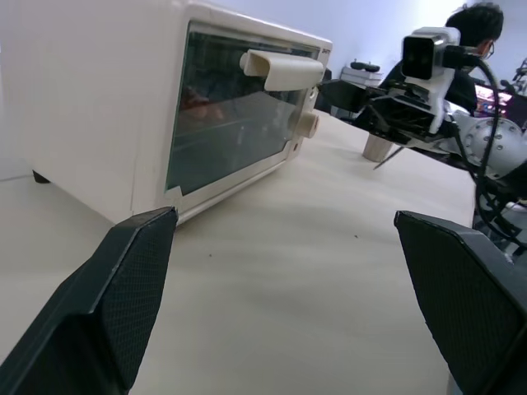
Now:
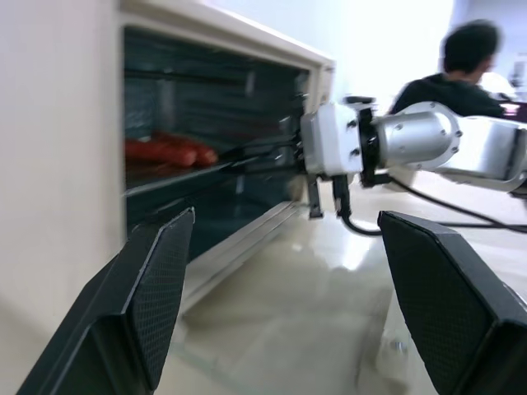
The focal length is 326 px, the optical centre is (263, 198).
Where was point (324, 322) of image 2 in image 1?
[299, 241]
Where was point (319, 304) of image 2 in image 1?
[297, 228]
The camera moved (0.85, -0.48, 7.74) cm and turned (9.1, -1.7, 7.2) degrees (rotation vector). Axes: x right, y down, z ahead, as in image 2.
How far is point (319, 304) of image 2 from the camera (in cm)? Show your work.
Match in image 1: (297, 228)
Lens distortion: small
With the camera's turn undone = (297, 228) rotated by (-9.1, 1.7, -7.2) degrees = (315, 276)
Parallax in y = 276 - 304 = -28 px
Pixels from centre = 276 - 198 = 78 px
Depth = (focal length * move down - pixels from centre * move ahead) / parallax = (326 * (-0.48) - 78 * 7.74) / (-28) = (-156.48 - 603.72) / (-28) = -760.2 / (-28) = 27.2 cm
